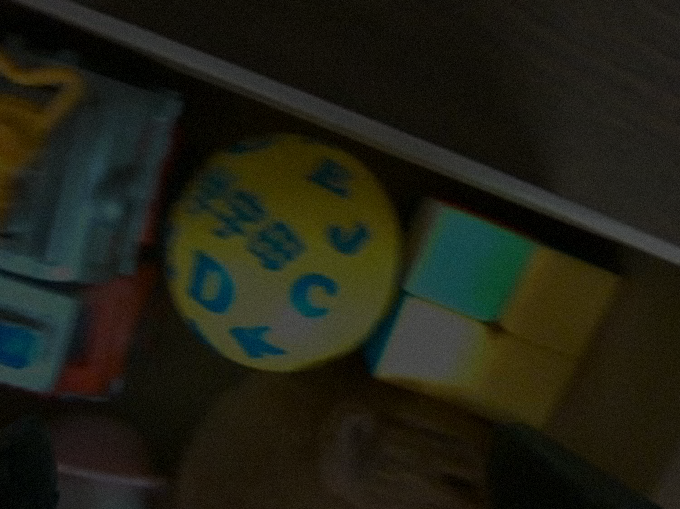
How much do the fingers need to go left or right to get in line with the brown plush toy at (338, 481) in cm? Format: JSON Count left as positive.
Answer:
{"left_cm": -1.5}
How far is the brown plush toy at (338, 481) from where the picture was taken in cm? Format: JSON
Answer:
{"answer_cm": 14.2}
